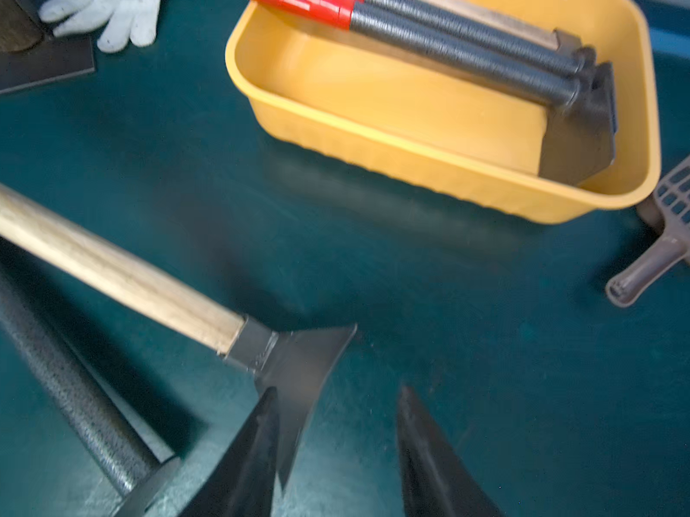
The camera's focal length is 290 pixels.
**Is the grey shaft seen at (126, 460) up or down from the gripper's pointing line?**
down

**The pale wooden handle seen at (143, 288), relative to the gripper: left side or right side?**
left

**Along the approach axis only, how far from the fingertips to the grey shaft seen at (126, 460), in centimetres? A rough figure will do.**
approximately 4 centimetres

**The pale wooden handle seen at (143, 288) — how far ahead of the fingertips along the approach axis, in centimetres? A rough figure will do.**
approximately 8 centimetres

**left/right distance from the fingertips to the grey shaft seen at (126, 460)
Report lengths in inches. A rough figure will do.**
left 5 inches

